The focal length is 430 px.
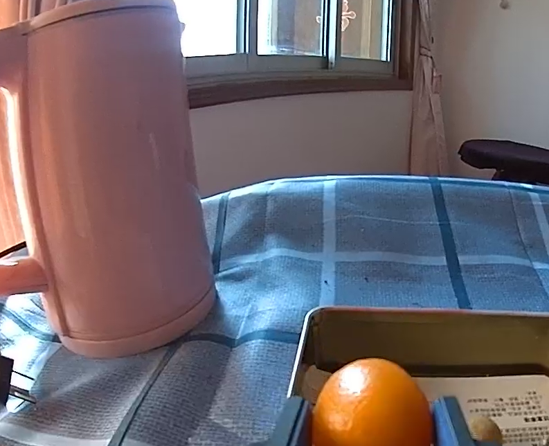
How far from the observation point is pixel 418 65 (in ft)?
7.22

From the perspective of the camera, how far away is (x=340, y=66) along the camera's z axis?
182.7cm

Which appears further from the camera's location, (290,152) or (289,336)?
(290,152)

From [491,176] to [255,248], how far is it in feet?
6.90

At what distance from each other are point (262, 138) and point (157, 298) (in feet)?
3.97

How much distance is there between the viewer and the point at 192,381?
231 millimetres

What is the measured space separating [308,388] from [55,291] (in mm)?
179

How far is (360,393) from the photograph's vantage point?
0.10 meters

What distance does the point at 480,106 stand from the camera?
228.0 cm

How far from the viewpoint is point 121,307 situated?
0.26 meters

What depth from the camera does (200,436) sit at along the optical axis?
0.636 feet

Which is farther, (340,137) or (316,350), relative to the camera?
(340,137)

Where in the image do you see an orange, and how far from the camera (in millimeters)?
(372, 432), 94 millimeters

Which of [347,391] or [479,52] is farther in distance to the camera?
[479,52]

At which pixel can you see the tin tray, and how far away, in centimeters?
(437, 327), 20.7 centimeters

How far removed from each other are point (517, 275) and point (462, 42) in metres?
2.43

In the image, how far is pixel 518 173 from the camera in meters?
1.80

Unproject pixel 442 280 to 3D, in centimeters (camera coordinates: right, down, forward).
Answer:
(13.2, 4.3, 31.3)

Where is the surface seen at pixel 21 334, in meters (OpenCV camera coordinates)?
(-0.204, 0.073, 0.283)
